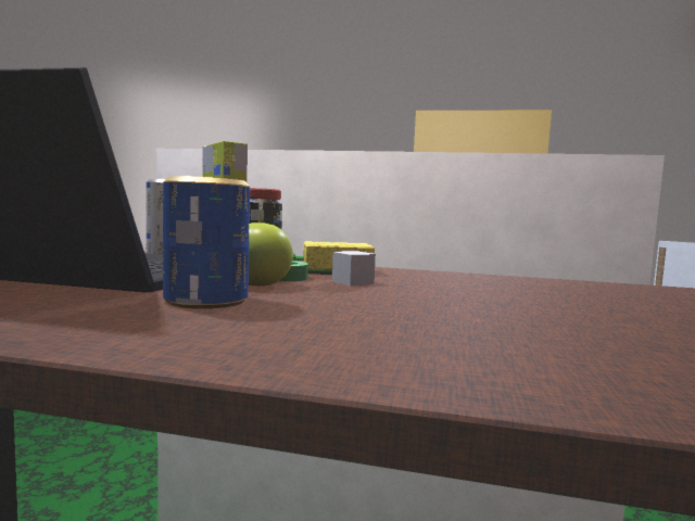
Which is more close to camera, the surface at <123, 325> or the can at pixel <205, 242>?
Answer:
The surface at <123, 325>
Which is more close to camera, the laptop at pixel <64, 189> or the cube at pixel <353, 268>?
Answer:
The laptop
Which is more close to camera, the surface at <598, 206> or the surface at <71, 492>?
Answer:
The surface at <598, 206>
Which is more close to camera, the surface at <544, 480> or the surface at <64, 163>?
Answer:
The surface at <544, 480>
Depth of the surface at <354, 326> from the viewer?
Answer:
Approximately 0.354m
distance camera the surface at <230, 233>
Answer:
Approximately 0.392m
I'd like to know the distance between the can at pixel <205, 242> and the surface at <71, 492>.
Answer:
Approximately 1.538m
